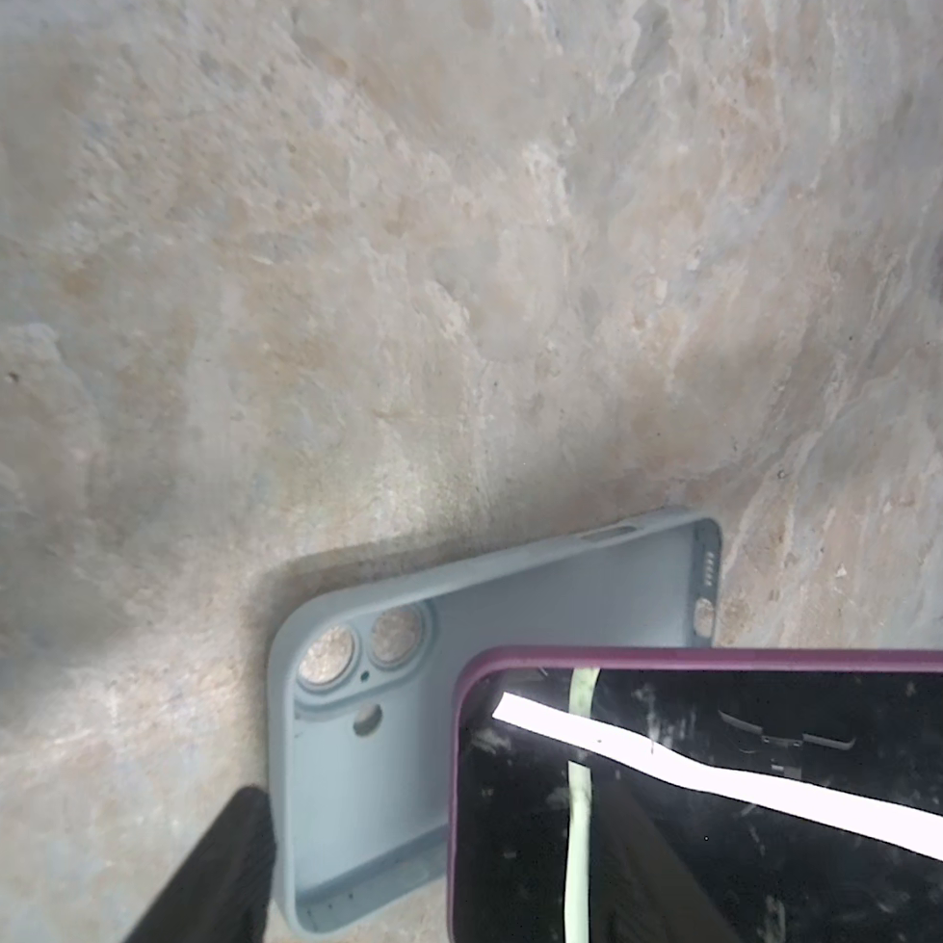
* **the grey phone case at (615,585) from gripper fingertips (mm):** 116
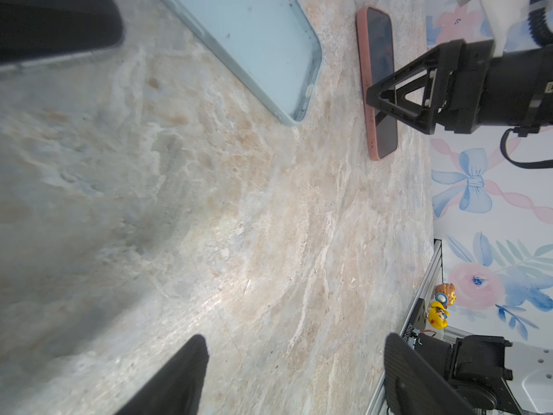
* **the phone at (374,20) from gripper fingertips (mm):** 297
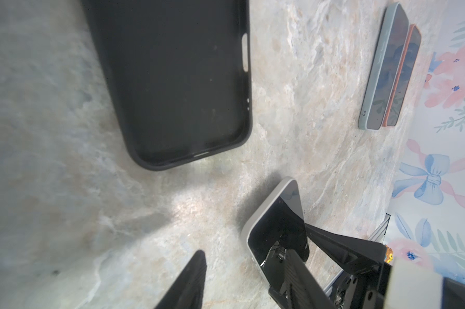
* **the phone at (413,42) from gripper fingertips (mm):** 407
